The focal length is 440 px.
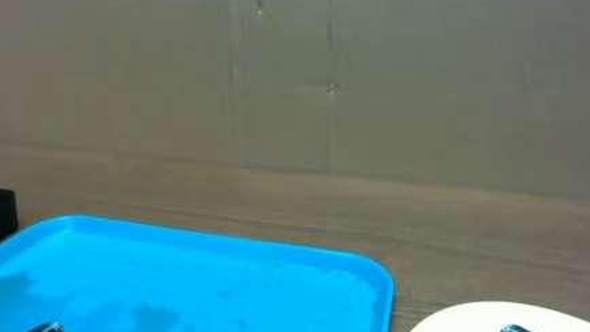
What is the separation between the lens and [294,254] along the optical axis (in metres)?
0.445

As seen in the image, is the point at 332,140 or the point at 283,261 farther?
the point at 332,140

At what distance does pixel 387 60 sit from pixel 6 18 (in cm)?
64.6

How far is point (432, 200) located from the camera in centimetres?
57.0

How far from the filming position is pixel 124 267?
443 mm

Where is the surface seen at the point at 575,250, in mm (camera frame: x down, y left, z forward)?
(87, -286, 455)

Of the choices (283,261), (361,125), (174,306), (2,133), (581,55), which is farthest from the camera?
(2,133)

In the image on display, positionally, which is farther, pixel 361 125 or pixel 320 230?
pixel 361 125

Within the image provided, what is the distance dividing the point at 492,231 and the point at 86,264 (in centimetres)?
43.9

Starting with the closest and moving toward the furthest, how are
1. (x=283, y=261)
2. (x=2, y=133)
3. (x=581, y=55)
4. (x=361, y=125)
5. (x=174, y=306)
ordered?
(x=174, y=306), (x=283, y=261), (x=581, y=55), (x=361, y=125), (x=2, y=133)

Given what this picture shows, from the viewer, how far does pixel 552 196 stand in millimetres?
572

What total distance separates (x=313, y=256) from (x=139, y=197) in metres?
0.288

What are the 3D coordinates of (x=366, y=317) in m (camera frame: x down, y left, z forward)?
(0.127, -0.060, 0.368)

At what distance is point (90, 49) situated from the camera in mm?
716

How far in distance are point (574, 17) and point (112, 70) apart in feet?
2.101

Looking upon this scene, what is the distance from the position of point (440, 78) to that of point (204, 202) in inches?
13.46

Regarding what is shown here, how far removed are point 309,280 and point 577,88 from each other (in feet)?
1.264

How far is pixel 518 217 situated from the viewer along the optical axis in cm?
52.2

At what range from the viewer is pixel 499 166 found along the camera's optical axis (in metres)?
0.581

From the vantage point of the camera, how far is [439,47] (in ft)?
1.821

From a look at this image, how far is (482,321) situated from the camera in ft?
1.051

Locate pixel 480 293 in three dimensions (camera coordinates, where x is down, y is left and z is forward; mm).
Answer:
(114, -165, 396)

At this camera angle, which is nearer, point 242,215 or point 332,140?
point 242,215
